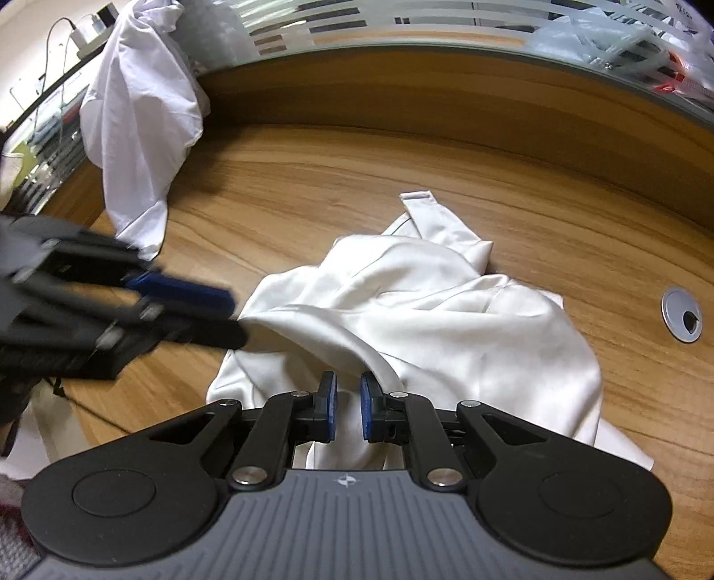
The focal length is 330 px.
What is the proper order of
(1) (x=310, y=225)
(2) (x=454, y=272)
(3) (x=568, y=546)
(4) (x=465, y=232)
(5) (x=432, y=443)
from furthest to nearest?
(1) (x=310, y=225) > (4) (x=465, y=232) > (2) (x=454, y=272) > (5) (x=432, y=443) > (3) (x=568, y=546)

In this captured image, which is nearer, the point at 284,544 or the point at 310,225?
the point at 284,544

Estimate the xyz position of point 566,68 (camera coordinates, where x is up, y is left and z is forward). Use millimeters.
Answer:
(260, -243, 235)

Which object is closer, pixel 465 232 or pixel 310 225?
pixel 465 232

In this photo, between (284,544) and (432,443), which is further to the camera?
(432,443)

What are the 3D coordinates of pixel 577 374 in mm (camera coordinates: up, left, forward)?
(-41, -132, 154)

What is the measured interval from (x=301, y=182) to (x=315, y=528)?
0.47 m

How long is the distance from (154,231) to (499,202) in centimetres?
53.3

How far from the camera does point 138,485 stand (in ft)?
0.15

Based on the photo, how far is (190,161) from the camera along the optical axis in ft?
2.03

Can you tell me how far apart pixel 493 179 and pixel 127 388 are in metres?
0.54

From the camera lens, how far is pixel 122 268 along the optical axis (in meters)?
0.16

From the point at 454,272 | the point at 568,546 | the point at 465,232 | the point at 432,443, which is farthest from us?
the point at 465,232

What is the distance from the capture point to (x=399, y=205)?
0.38 meters

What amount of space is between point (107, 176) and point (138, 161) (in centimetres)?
6.6

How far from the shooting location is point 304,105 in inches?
20.02

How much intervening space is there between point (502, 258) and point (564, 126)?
202 millimetres

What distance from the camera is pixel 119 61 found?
34.9cm

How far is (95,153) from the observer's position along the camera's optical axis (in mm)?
444

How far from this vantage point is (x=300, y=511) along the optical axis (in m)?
0.05

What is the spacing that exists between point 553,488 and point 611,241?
1.175 feet

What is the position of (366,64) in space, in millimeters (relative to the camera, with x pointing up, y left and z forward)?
(336, -28, 379)

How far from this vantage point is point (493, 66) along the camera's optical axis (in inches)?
11.43
